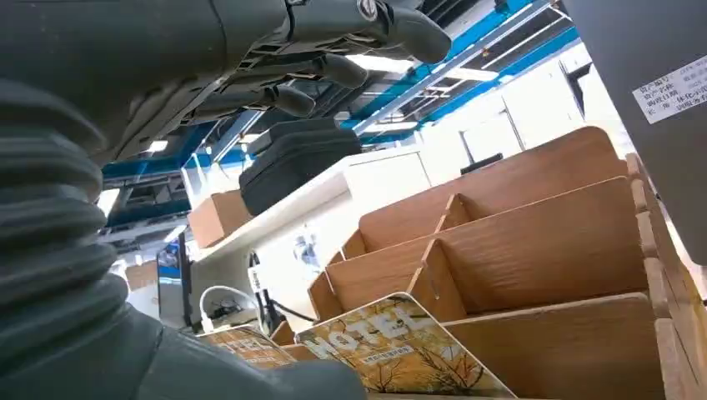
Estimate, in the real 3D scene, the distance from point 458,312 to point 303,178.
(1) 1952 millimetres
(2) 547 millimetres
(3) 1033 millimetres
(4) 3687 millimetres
2

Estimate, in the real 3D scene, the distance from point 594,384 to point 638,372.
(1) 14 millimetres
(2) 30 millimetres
1

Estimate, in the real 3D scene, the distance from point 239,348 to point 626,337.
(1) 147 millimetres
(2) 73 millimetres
1

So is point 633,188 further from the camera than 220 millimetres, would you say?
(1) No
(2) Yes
1

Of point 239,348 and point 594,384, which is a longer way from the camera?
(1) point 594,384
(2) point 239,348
2

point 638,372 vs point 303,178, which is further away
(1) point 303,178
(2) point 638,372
1

